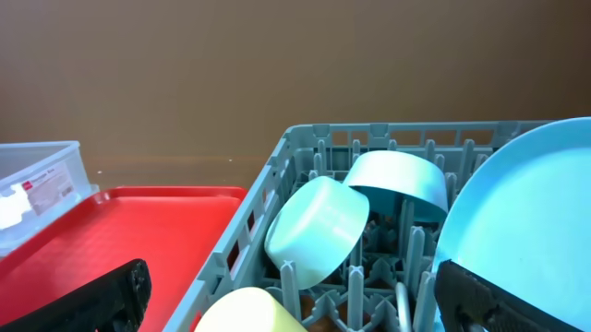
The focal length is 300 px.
- Please say if the pale blue plate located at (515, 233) is on the left or right of the tool.
- right
- tcp to the pale blue plate along the approach axis, how far
Give it in cm.
- 9.4 cm
